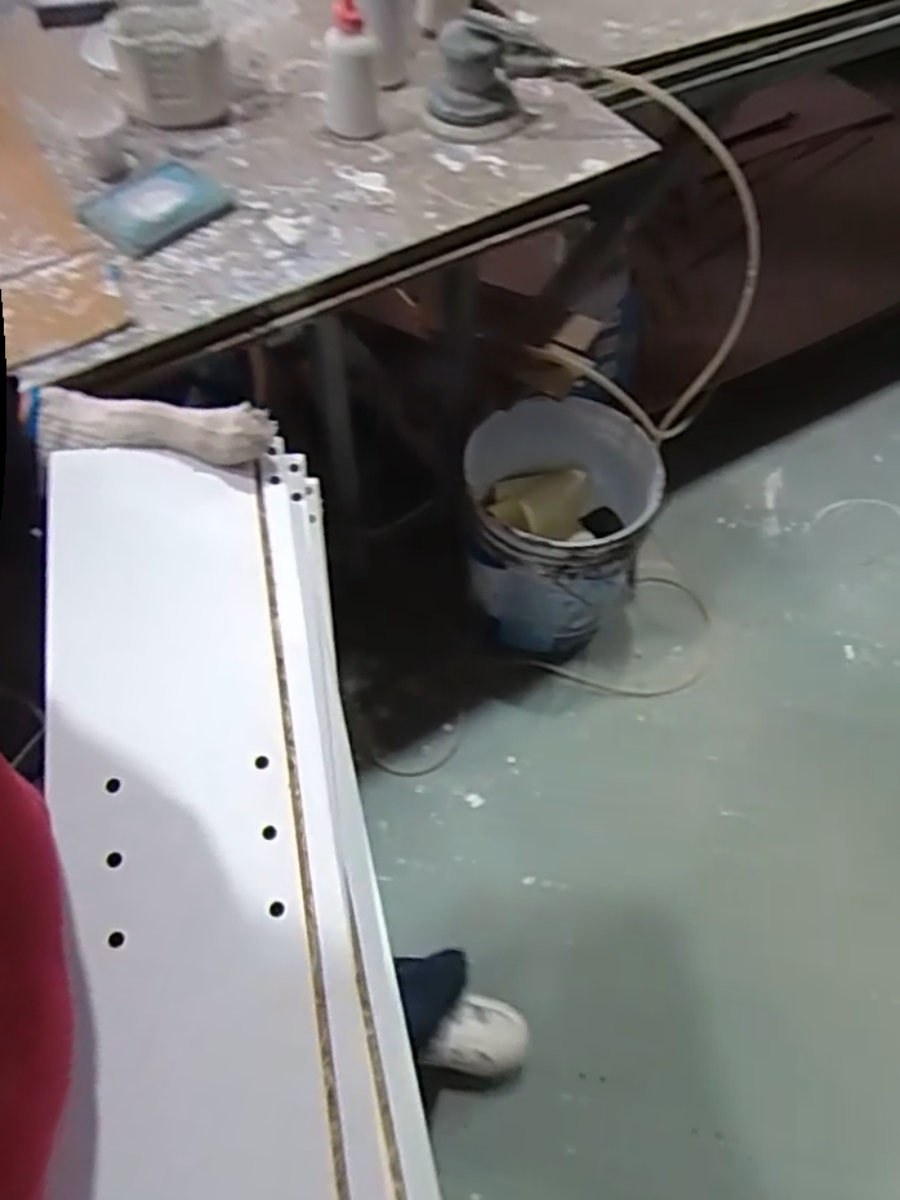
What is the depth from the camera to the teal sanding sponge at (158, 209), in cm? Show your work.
Opposite edges: (100, 237), (213, 177)
Real size parallel to the image plane ≈ 12.4 cm
Size in pixels = sqrt((213 - 100)^2 + (237 - 177)^2) = 128 px
Focal length ≈ 810 px
Depth = focal length * real size / size in pixels = 810 * 12.4 / 128 = 78.5 cm
